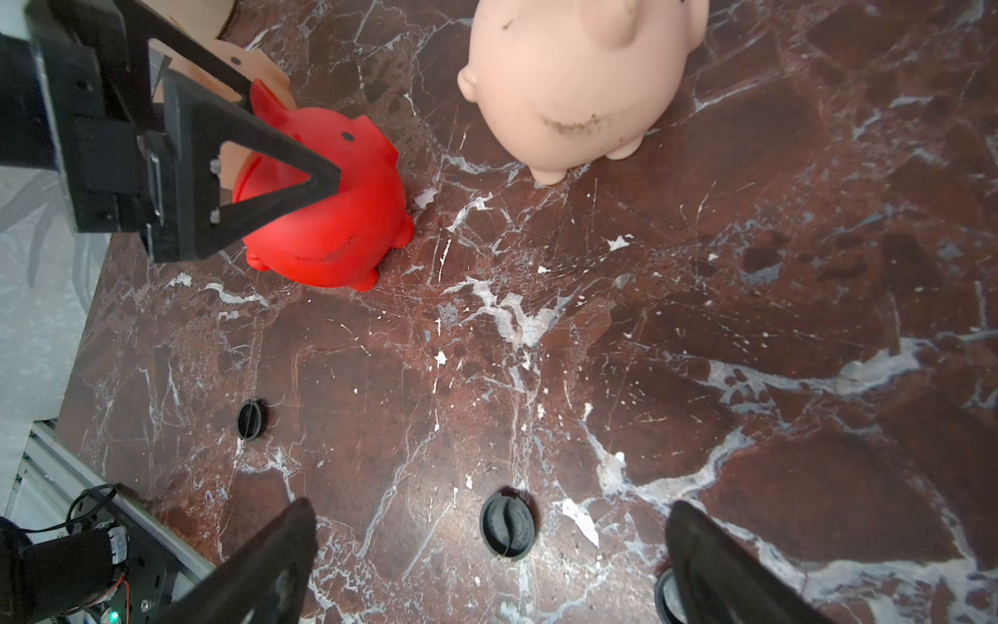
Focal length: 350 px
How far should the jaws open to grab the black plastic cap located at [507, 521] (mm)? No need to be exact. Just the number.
35
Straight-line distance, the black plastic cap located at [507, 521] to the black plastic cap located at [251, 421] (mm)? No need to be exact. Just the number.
255
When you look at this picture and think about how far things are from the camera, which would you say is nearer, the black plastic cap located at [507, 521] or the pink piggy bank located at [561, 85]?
pink piggy bank
